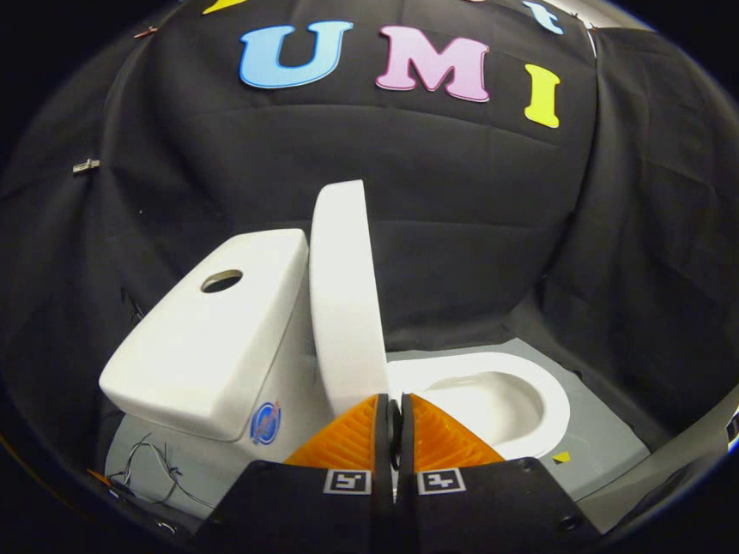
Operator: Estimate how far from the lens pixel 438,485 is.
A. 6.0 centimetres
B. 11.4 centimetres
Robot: A
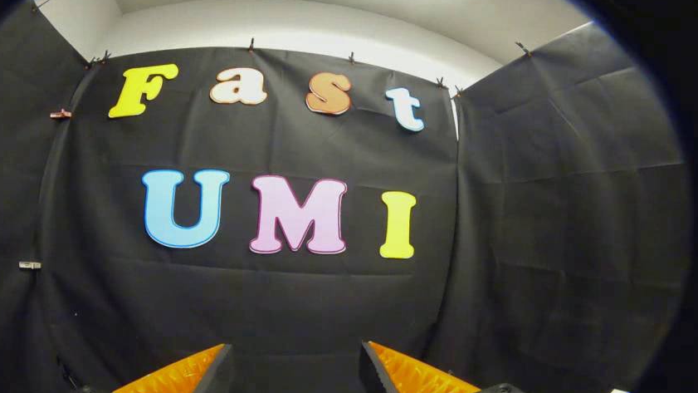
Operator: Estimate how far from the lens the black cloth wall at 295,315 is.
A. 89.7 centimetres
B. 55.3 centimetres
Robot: A
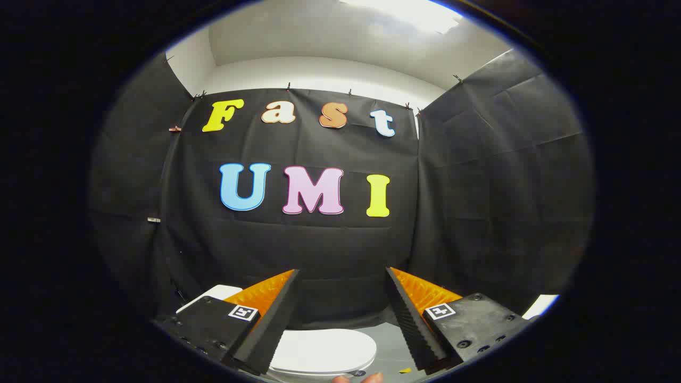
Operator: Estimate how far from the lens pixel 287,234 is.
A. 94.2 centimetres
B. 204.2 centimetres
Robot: A
